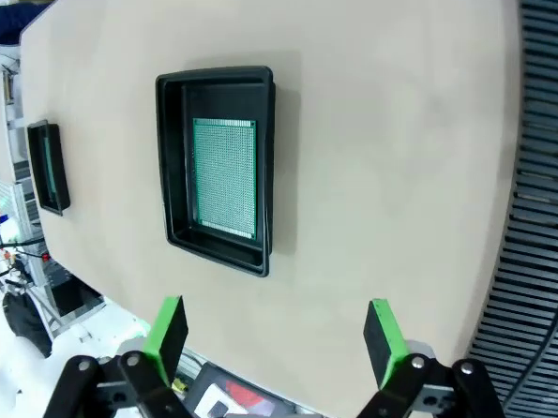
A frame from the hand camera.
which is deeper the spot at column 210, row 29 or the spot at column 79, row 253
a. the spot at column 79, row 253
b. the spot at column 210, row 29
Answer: a. the spot at column 79, row 253
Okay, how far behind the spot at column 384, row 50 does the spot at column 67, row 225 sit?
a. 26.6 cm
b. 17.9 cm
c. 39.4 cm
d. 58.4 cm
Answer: c. 39.4 cm
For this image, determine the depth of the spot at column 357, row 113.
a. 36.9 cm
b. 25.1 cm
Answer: b. 25.1 cm
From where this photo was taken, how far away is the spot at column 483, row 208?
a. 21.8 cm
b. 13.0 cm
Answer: a. 21.8 cm
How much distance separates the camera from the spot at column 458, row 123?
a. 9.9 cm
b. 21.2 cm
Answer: b. 21.2 cm
